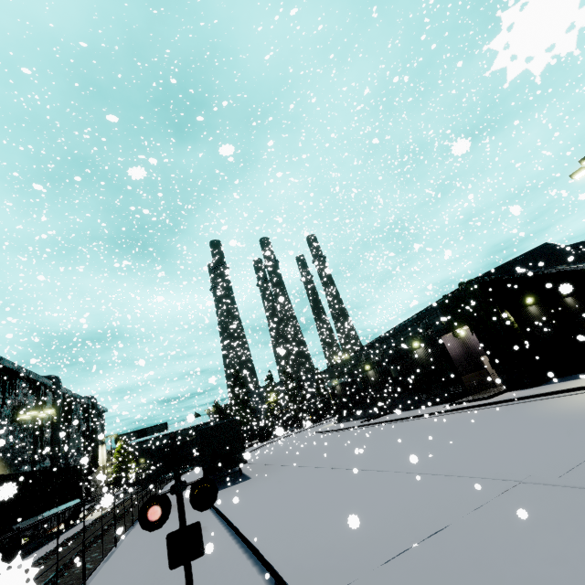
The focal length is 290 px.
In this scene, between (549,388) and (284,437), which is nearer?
(549,388)

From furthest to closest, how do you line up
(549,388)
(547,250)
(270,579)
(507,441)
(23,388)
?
1. (23,388)
2. (547,250)
3. (549,388)
4. (507,441)
5. (270,579)

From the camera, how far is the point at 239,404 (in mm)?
77875

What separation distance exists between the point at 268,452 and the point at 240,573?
3107 centimetres

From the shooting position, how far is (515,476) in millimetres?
6410

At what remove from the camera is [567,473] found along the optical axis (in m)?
6.56

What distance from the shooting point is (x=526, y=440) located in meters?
9.67

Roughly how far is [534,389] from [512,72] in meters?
23.2

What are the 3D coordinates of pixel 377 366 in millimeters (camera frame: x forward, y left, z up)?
(33500, -9788, -8427)

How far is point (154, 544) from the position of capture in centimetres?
1113

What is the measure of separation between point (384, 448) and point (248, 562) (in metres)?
10.3

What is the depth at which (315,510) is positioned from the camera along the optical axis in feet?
27.6

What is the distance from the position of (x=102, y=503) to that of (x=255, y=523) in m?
7.17

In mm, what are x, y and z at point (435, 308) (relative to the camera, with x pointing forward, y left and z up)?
(25125, -12288, -1374)

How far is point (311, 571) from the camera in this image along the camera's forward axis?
5242 millimetres

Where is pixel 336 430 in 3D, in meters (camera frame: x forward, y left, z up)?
(34.91, -5.29, -16.42)

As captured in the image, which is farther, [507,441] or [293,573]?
[507,441]

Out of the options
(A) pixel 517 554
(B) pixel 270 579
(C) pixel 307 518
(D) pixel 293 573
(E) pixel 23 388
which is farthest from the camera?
(E) pixel 23 388

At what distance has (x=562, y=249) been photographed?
90.4ft

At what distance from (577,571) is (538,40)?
18.1 feet

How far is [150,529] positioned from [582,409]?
15.1 meters

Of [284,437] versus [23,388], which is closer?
[23,388]

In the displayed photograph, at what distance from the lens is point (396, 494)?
25.1 ft
